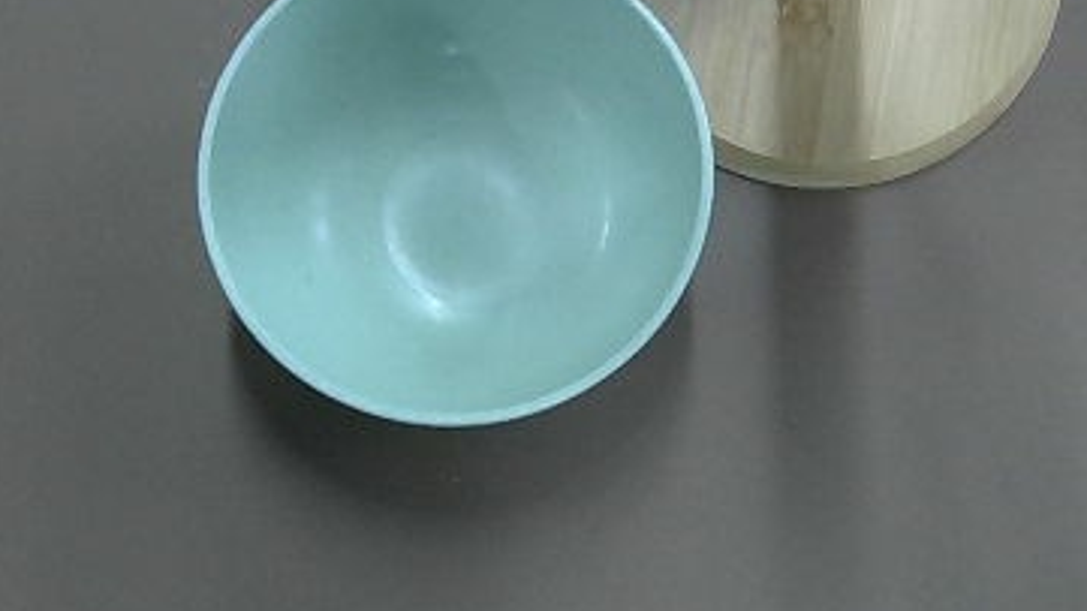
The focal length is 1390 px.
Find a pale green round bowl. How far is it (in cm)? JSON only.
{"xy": [459, 179], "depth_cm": 41.6}
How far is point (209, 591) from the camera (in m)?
0.40
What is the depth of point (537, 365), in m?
0.39
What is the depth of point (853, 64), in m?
0.42
